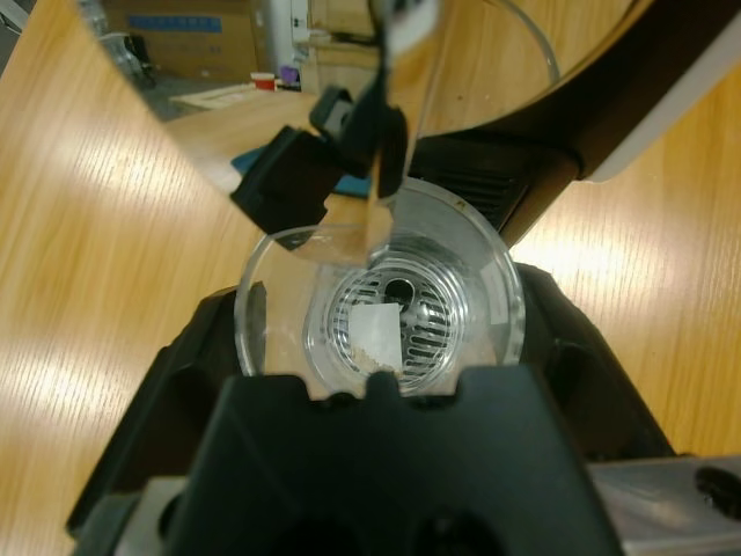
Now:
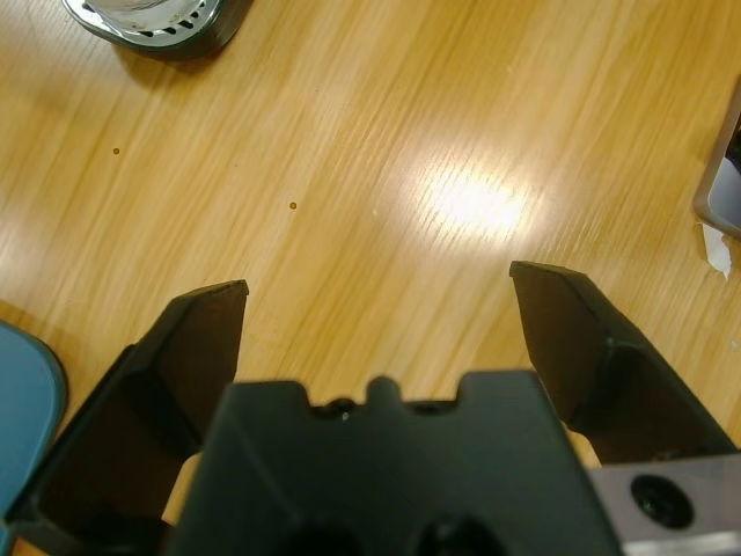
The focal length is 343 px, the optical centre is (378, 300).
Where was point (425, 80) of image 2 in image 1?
[682, 337]
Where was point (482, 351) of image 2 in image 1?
out of view
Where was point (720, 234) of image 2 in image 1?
out of view
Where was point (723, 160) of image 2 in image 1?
out of view
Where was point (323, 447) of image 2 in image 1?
on the gripper
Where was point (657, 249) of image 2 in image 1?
out of view
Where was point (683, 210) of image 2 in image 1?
out of view
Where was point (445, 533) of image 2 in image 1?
on the gripper
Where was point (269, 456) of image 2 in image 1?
on the gripper
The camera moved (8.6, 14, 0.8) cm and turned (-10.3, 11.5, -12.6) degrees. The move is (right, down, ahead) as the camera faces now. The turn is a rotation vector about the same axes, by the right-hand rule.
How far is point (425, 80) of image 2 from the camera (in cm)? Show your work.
In image 1: (682, 337)
Lens distortion: small
Corrected for the turn = (682, 337) rotated by (10.3, -11.5, 12.6) degrees = (567, 324)
Parallax in y = 324 - 80 = 244 px
Pixels from centre = 324 - 300 = 24 px
Depth = (focal length * move down - pixels from centre * move ahead) / parallax = (343 * 14 - 24 * 0.8) / 244 = (4802 - 19.2) / 244 = 4782.8 / 244 = 19.6 cm
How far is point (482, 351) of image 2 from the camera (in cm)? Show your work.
In image 1: out of view, so can't triangulate
Depth by eye: about 20.5 cm
